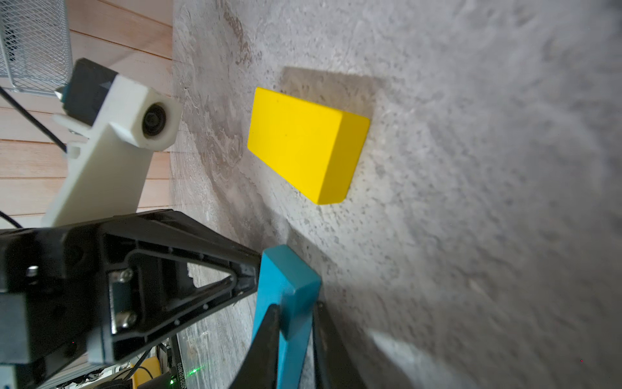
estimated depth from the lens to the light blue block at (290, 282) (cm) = 8.8
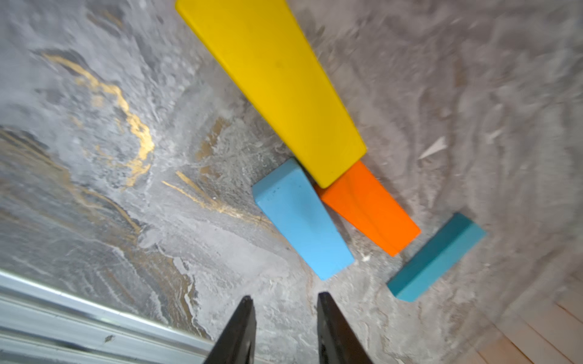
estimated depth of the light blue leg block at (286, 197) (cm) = 10.4
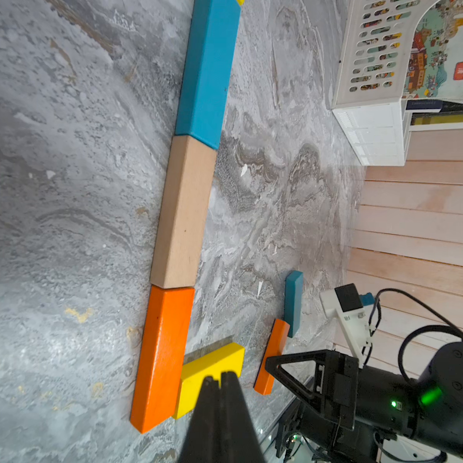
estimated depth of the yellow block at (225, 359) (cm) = 23.3
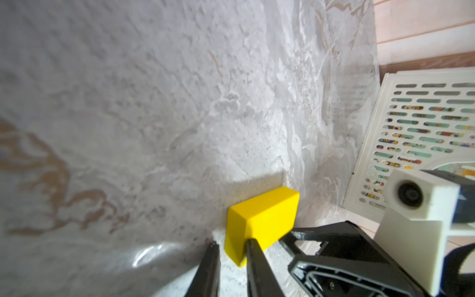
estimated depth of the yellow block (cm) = 9.7
